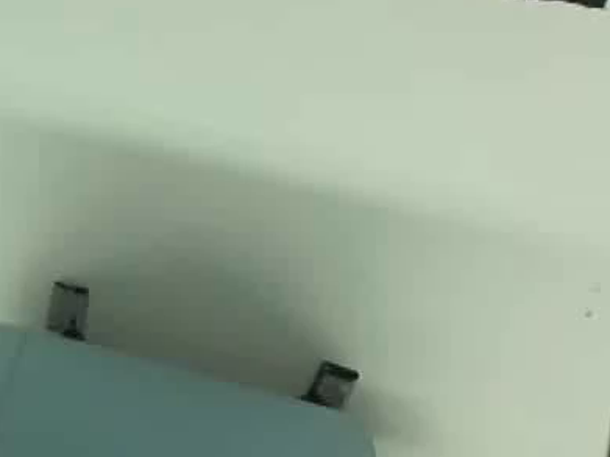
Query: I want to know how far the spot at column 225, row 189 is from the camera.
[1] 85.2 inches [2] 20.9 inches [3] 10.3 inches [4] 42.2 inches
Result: [2] 20.9 inches
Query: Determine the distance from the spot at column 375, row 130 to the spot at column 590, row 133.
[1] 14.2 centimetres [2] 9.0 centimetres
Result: [2] 9.0 centimetres
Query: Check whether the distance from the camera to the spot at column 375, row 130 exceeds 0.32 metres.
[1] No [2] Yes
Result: [2] Yes
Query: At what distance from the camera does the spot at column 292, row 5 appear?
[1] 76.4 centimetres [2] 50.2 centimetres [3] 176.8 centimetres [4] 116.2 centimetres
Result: [2] 50.2 centimetres
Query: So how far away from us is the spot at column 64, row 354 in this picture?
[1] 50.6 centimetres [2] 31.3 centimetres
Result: [1] 50.6 centimetres
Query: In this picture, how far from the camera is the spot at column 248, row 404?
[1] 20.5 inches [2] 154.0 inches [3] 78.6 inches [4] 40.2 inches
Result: [1] 20.5 inches
